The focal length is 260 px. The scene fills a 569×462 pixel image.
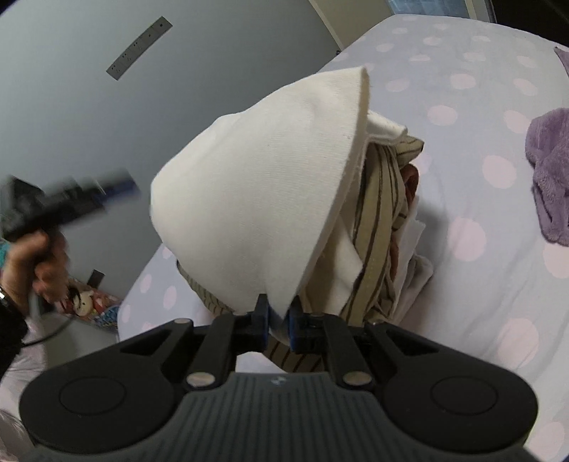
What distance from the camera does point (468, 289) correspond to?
333 millimetres

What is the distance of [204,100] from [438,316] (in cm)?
135.3

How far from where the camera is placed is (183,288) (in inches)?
24.60

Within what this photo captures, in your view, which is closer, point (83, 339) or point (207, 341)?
point (207, 341)

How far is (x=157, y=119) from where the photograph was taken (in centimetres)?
113.8

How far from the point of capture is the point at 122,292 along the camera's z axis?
1.57 metres

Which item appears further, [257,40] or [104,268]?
[104,268]

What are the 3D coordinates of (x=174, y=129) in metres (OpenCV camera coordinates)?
(-0.568, -0.565, 1.211)

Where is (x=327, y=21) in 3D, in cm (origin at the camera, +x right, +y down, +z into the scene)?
(24.0, -123.3, 112.0)

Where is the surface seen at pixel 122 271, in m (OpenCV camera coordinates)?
(-1.044, 0.204, 1.494)

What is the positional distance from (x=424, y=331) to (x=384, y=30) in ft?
3.33

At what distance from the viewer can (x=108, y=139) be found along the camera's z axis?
106.2 centimetres

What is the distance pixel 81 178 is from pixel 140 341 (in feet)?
4.85

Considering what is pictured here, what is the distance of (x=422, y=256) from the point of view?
0.38m

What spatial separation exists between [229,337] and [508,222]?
462mm

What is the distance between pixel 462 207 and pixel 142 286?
855 mm

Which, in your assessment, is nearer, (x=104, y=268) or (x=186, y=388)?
(x=186, y=388)

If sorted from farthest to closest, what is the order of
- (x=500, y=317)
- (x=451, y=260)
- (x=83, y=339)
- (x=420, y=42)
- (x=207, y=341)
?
(x=83, y=339) > (x=420, y=42) > (x=451, y=260) > (x=500, y=317) > (x=207, y=341)

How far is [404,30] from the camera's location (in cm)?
67.1

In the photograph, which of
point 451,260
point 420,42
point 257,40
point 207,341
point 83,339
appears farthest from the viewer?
point 83,339

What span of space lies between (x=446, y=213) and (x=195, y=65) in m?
1.28

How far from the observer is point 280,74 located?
50.49 inches

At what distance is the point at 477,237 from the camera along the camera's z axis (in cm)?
35.4
